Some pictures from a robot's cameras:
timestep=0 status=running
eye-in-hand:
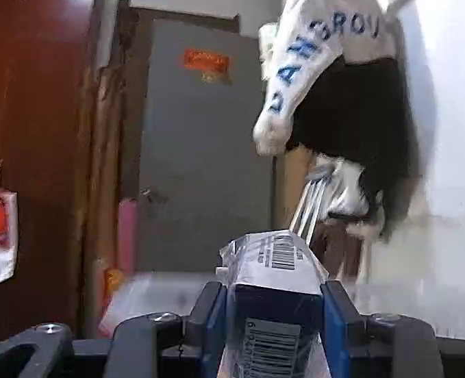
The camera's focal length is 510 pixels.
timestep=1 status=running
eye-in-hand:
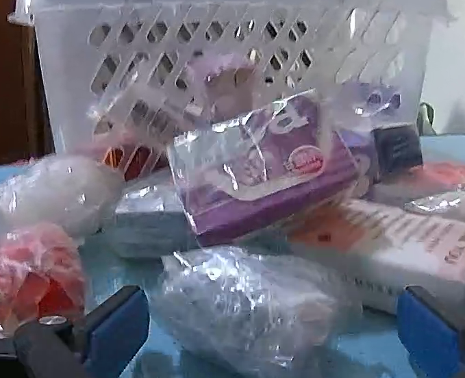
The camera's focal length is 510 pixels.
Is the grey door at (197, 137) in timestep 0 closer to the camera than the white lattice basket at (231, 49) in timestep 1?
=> No
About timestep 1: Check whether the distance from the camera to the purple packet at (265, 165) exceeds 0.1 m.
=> Yes
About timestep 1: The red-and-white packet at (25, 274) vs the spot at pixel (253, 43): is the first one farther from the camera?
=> No
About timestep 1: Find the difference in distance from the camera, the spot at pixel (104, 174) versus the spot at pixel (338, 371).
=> 0.09 m
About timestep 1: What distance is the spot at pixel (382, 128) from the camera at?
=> 0.24 m
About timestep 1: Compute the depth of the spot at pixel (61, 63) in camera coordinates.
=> 0.27 m
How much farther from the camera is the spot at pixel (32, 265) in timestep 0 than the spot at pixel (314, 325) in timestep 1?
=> 2.15 m
